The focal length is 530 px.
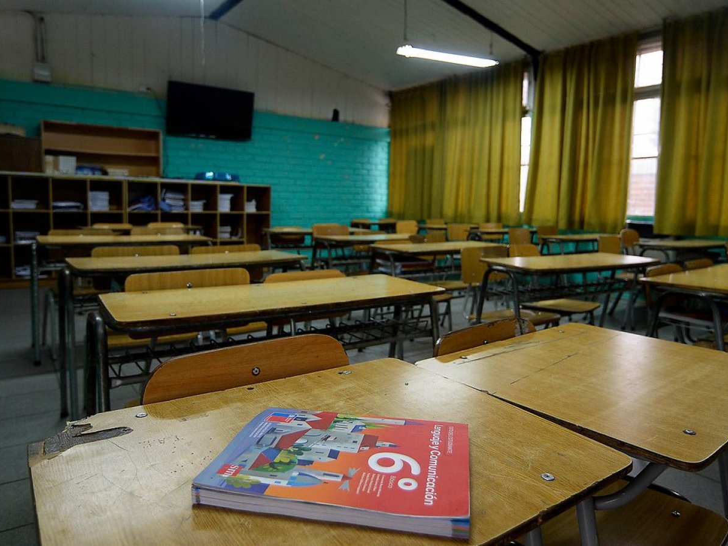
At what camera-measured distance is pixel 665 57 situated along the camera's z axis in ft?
19.1

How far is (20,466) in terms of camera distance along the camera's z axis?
219 centimetres

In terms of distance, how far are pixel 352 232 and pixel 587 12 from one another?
12.3ft

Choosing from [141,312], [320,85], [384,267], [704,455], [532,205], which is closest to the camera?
[704,455]

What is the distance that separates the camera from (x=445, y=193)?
8.84m

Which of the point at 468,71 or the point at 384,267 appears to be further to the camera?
the point at 468,71

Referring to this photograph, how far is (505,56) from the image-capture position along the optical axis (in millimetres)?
7678

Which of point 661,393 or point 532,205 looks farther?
point 532,205

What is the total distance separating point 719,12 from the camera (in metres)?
5.35

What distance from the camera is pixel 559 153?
7.05 metres

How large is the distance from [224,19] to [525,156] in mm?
5108

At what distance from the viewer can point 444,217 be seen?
29.0 feet

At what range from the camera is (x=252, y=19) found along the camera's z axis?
323 inches

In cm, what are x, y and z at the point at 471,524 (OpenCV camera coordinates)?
(12, 29, 60)

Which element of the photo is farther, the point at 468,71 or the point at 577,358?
the point at 468,71

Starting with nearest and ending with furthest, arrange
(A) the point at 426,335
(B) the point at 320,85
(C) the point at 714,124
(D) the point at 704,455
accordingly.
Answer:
1. (D) the point at 704,455
2. (A) the point at 426,335
3. (C) the point at 714,124
4. (B) the point at 320,85

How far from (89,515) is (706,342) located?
2.75 metres

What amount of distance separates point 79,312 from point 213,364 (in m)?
1.94

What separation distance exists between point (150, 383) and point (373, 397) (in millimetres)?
416

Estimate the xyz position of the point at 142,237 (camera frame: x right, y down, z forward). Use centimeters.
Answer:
(-168, -27, 410)

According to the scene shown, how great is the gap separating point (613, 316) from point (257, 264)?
3.82 m

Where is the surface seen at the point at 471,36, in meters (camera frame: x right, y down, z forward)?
(1.49, -3.26, 7.26)

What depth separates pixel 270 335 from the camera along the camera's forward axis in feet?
7.54
